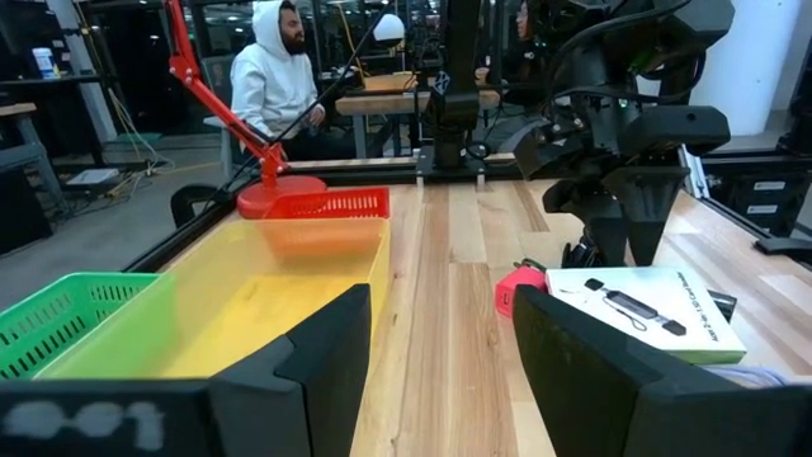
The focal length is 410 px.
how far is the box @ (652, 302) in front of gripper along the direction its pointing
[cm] 18.3 centimeters
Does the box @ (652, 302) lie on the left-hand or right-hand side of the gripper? right
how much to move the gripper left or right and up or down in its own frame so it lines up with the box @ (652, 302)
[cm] 17.8 centimeters right, 10.4 centimeters down
